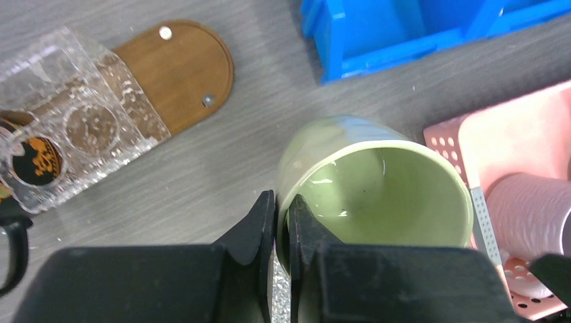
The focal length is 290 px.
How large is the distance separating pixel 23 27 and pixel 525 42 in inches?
22.07

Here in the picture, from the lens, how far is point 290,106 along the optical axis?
0.327 m

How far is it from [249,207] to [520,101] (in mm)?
284

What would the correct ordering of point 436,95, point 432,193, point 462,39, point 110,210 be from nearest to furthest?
point 432,193
point 462,39
point 110,210
point 436,95

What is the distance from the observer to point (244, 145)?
1.068 ft

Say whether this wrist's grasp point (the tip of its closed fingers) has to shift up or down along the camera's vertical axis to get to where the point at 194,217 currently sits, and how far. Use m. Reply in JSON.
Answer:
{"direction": "down", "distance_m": 0.044}

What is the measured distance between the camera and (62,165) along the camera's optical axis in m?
0.211

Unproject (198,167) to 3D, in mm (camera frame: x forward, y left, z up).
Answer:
(323, 96, -6)

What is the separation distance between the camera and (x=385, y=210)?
0.194m

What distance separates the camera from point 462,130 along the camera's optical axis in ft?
0.852

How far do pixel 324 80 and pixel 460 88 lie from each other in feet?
0.588

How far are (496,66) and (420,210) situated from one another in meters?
0.295

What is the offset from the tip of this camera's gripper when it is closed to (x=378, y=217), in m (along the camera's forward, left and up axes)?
(0.047, -0.066, -0.019)

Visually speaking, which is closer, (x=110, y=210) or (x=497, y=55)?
(x=110, y=210)

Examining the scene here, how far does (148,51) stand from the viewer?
28.5 centimetres

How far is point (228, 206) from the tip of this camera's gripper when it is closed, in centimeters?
19.2

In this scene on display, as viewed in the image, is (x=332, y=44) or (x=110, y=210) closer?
(x=332, y=44)

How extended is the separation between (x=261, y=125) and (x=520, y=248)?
1.019ft

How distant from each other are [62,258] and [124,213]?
0.327 meters

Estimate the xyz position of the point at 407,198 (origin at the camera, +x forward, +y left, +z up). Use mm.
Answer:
(173, -73, -21)

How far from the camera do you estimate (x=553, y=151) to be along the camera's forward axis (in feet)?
1.169

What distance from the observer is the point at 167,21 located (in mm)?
309

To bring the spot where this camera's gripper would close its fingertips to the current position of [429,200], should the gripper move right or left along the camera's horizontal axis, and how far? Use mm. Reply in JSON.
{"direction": "right", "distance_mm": 78}

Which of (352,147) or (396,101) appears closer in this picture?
(352,147)

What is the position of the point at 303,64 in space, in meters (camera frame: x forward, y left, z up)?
(0.325, -0.020, 0.109)

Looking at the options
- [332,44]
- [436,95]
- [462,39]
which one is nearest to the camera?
[332,44]

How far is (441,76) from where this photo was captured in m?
0.341
